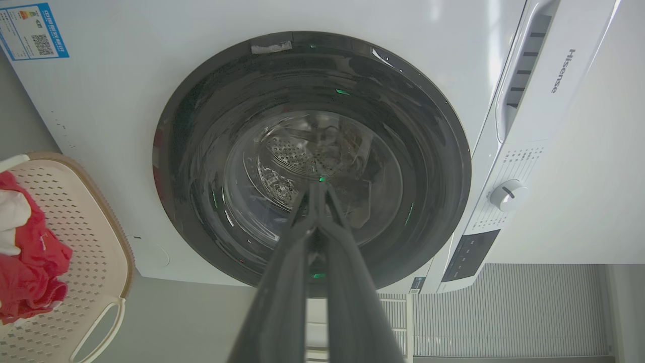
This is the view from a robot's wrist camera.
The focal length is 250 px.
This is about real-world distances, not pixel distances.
Distance (the spot at pixel (315,170), the spot at pixel (303,179))	1.4 in
the spot at pixel (315,170) distance from viewpoint	18.3 in
camera-to-spot at pixel (303,179) distance	19.0 in
